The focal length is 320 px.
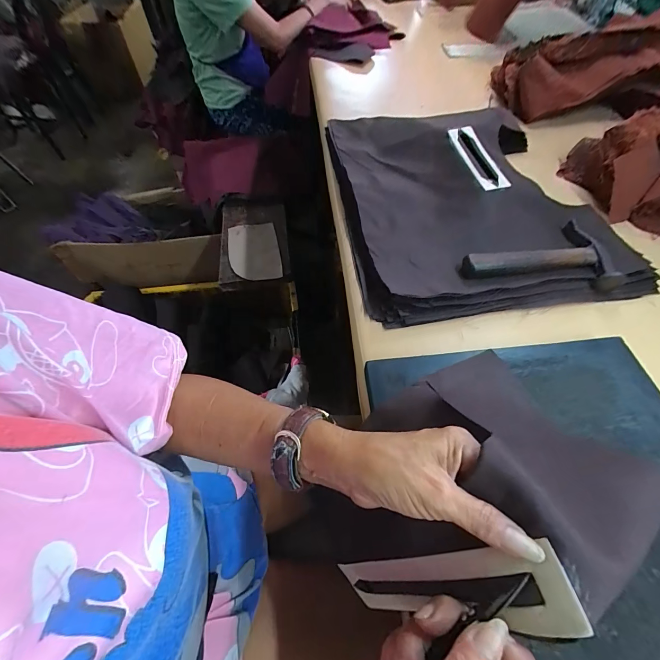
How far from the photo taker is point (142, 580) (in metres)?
0.17

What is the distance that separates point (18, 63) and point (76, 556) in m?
2.82

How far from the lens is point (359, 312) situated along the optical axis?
422 mm

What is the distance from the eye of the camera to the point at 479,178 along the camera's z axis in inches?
19.91

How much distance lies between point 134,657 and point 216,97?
1.46 meters

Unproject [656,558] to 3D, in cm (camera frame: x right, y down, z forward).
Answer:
(26.3, 18.3, 25.8)

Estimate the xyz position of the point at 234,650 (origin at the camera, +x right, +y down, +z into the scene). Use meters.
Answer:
(-0.094, 0.315, 0.316)

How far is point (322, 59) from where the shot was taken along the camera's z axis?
0.88 m

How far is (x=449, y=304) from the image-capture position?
0.40m

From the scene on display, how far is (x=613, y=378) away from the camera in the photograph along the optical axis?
0.34 metres

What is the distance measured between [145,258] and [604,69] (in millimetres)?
1338

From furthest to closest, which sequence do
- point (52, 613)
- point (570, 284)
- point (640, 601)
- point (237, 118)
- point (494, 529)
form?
1. point (237, 118)
2. point (570, 284)
3. point (640, 601)
4. point (494, 529)
5. point (52, 613)

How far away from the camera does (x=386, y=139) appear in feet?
2.02

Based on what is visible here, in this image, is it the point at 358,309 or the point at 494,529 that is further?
the point at 358,309

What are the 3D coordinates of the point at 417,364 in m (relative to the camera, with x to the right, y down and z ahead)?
(0.096, 0.038, 0.349)

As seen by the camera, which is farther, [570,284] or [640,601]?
[570,284]

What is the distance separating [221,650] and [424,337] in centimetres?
38.1

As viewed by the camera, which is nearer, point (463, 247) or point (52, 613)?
point (52, 613)

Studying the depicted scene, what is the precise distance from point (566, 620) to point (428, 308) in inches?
11.62

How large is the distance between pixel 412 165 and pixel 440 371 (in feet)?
1.31

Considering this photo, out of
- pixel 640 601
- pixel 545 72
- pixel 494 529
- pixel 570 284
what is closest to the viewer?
pixel 494 529

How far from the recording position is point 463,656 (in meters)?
0.16

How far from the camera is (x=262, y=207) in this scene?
1.01m
